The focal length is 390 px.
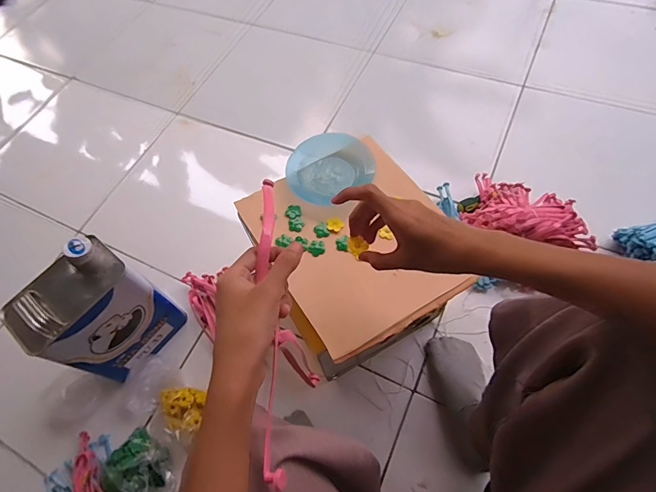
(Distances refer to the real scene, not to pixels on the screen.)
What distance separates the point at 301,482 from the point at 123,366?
485 millimetres

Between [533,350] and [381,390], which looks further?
[381,390]

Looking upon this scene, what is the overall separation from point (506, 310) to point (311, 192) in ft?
1.040

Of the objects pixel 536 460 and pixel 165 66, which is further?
pixel 165 66

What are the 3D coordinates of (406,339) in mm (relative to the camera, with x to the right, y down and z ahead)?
(140, 168, 708)

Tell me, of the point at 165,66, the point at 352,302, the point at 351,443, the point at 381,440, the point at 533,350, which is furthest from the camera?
the point at 165,66

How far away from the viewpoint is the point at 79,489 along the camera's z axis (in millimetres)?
576

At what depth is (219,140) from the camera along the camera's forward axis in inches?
37.38

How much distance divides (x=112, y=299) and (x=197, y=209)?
0.435m

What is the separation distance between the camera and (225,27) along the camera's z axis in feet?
3.781

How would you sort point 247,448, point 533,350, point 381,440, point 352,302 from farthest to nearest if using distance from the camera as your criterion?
point 381,440, point 352,302, point 533,350, point 247,448

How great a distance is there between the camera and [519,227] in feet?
2.168

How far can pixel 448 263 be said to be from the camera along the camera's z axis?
13.96 inches

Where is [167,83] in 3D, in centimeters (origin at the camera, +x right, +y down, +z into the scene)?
(-46.4, -46.6, 109.3)

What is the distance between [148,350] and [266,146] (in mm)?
536

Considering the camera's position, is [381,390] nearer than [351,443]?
No

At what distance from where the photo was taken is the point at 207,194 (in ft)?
3.118

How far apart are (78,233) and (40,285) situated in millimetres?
356

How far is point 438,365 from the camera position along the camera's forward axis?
26.19 inches

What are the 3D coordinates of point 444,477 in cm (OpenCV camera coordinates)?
(17.7, 35.6, 60.8)

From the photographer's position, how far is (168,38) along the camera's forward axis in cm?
117.4

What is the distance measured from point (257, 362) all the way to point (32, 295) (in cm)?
44.1

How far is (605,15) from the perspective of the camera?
1078mm
